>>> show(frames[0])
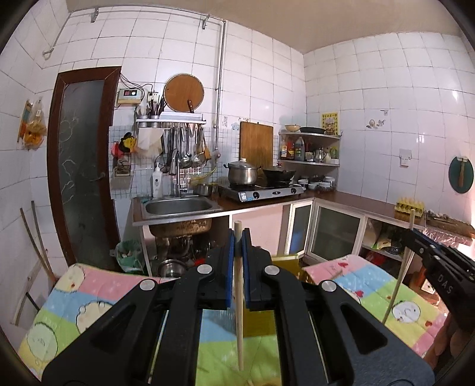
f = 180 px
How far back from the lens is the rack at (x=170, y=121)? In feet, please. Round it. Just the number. 4
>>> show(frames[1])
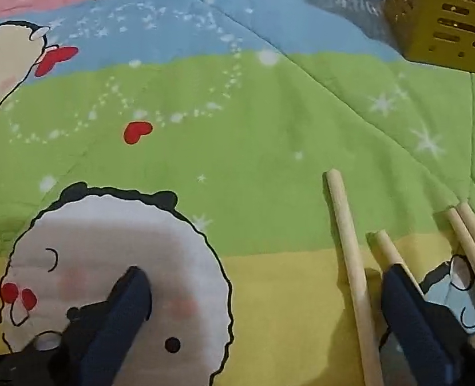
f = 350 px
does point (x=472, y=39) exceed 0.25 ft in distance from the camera yep
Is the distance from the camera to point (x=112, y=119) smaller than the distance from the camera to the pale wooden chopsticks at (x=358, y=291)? nope
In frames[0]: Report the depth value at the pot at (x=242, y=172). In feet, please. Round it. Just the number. 5
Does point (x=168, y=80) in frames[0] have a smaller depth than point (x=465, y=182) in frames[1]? nope
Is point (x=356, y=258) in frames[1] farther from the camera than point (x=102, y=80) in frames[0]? nope
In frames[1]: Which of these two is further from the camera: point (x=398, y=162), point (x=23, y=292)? point (x=398, y=162)
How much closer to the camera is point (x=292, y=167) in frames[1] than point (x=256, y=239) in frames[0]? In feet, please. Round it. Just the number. 4
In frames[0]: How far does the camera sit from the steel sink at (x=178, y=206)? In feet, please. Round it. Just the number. 4
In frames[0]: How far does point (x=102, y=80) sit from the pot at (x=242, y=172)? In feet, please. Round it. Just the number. 5
